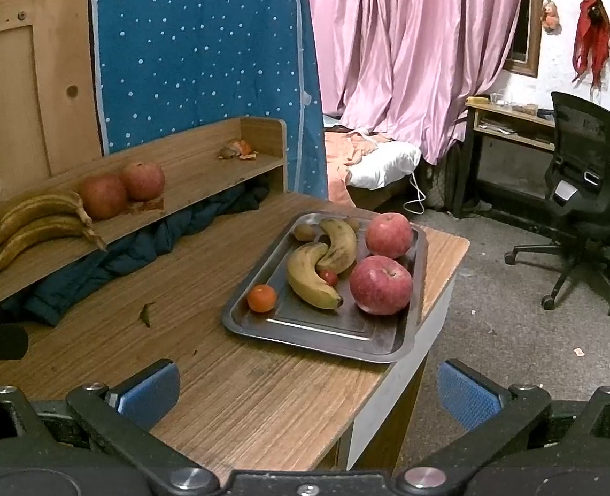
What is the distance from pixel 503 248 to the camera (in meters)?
2.022

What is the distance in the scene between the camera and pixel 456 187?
229.6cm

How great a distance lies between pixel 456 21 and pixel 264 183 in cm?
195.2

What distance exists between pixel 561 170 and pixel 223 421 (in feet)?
6.142

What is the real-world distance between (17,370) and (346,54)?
2.679 metres

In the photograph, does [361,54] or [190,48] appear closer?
[190,48]

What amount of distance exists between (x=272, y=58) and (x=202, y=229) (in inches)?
14.55

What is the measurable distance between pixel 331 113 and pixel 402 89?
53.7cm

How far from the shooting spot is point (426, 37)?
6.990 ft

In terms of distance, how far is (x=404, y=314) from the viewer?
0.427m

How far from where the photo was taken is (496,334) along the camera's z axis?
144.5cm

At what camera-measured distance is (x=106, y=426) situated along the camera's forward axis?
66mm

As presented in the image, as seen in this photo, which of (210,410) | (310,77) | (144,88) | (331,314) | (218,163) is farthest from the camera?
(310,77)

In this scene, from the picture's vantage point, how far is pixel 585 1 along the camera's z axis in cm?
154.5

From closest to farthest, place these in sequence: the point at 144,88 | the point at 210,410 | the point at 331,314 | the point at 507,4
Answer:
1. the point at 210,410
2. the point at 331,314
3. the point at 144,88
4. the point at 507,4

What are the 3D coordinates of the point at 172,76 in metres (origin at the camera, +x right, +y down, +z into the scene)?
(-0.217, -0.283, 0.591)

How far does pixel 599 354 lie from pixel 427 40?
6.453 feet

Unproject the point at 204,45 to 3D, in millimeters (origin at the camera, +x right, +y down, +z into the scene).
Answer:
(-173, -351, 613)

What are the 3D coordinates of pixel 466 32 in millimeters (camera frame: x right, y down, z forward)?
(950, -1291, 1989)

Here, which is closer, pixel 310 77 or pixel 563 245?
pixel 310 77

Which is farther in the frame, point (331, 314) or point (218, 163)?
point (218, 163)

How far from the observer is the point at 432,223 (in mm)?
2258

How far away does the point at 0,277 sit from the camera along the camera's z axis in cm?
37.4
